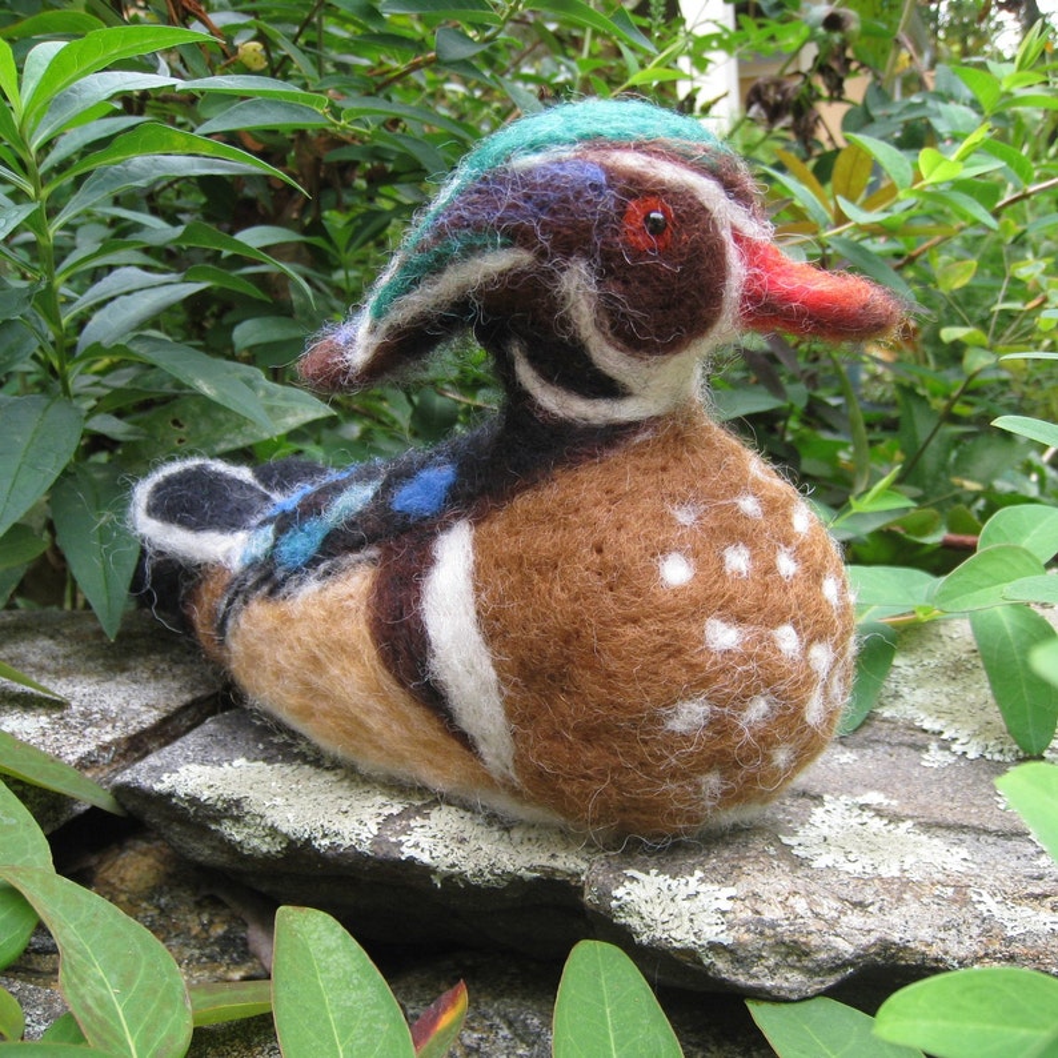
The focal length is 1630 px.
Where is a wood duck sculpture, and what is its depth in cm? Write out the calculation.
Pixel: (554, 507)
Opposite edges: (448, 794), (682, 117)
Size in the image = √((682 − 448)² + (794 − 117)²) = 716 px
Real size ≈ 14.0 cm
Depth = focal length × real size / size in the image = 1630 × 14.0 / 716 = 31.9 cm
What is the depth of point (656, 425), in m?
0.326
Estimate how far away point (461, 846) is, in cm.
33.6
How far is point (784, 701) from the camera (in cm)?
31.6
